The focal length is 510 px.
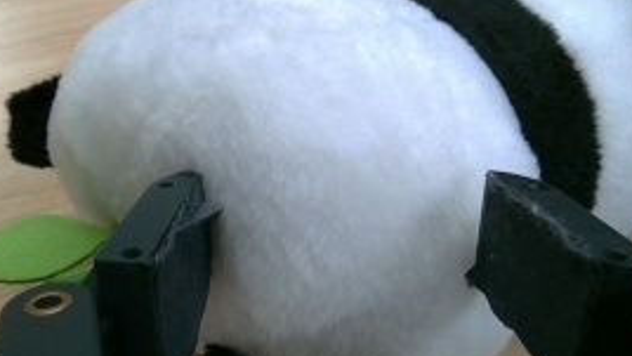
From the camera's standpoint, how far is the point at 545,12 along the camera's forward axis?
15.2cm

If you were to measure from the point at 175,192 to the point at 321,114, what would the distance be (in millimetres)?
42

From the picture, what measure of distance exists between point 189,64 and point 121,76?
0.021 metres

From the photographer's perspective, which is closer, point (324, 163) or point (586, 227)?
point (586, 227)

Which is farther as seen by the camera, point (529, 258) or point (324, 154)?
point (324, 154)

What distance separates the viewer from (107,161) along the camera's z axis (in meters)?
0.137

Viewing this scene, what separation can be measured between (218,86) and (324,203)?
0.038 m

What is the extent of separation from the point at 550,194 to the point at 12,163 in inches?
7.63

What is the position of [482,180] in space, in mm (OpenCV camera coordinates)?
(39, 1, 123)

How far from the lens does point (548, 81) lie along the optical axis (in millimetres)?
147

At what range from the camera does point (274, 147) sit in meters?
0.118

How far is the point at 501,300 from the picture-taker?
9.5 centimetres

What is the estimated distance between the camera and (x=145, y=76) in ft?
0.427

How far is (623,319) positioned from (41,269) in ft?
0.552

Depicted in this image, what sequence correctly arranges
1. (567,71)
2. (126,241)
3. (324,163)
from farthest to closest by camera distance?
1. (567,71)
2. (324,163)
3. (126,241)

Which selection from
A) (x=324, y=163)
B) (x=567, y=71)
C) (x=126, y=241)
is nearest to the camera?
(x=126, y=241)

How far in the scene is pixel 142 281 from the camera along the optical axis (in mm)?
68

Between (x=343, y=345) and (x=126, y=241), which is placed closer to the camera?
(x=126, y=241)

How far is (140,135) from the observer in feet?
0.424

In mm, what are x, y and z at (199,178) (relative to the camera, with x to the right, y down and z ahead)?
(-27, 0, 118)

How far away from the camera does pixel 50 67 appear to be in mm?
241

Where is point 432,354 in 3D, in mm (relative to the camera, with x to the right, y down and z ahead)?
(30, 46, 132)

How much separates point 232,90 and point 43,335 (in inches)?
2.97
